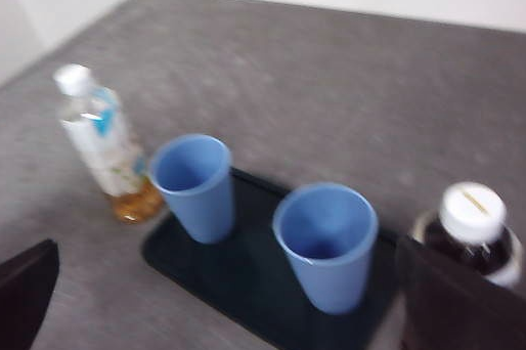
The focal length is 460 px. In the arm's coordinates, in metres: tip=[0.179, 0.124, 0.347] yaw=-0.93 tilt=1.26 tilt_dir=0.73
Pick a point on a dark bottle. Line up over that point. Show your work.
Dark bottle: pixel (471, 219)
Where the gripper would land: below the picture
Offset right in the picture ≈ 0.110 m
Offset up in the picture ≈ 0.101 m
Picture right, in the arm's axes = (cos(yaw), sin(yaw)) = (cos(-0.93), sin(-0.93)) = (0.598, -0.802)
Picture up, in the arm's axes = (-sin(yaw), cos(yaw)) = (0.802, 0.598)
Move = offset right × picture right + offset up × picture up = 0.110 × (0.598, -0.802) + 0.101 × (0.802, 0.598) = (0.147, -0.028) m
Goal = tip + move = (0.179, 0.124) + (0.147, -0.028) = (0.326, 0.096) m
Length of the move = √(0.147² + (-0.028)²) = 0.150 m
Lined up before moving (within 0.02 m)? 0.150 ≥ 0.02, so no
